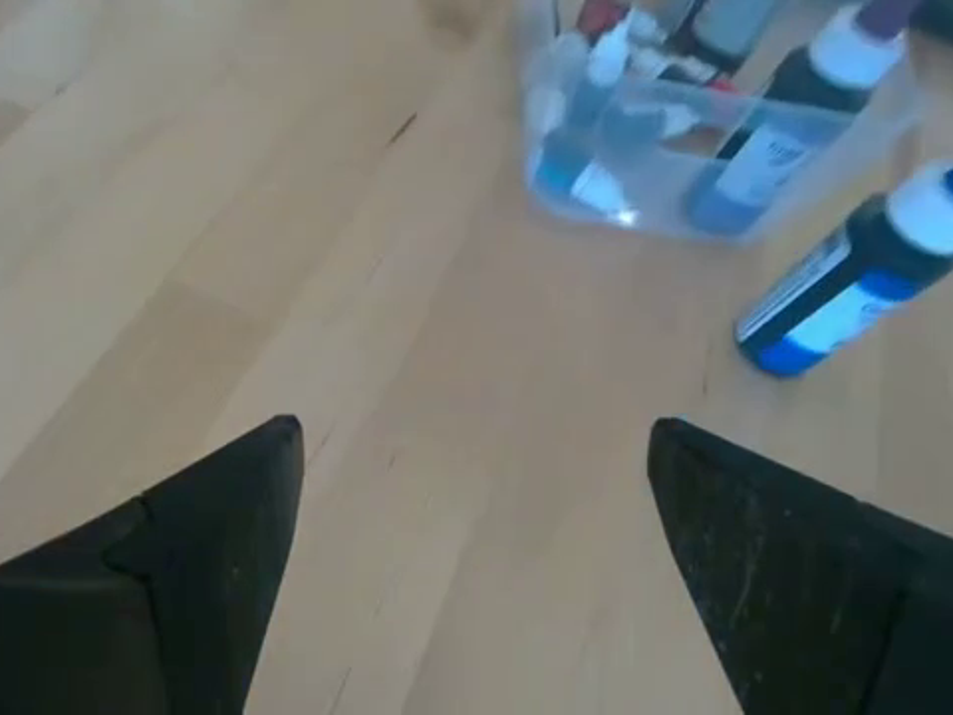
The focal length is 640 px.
Input: How much must you move, and which ways, to put your fingers on the white cap seen at [940, 225]? Round it.
Output: right by 0.15 m; up by 0.03 m; forward by 0.10 m
Input: How much must you move, and which ways, to put your fingers on the dark food coloring bottle seen at [900, 241]? Round it.
Output: right by 0.14 m; up by 0.02 m; forward by 0.11 m
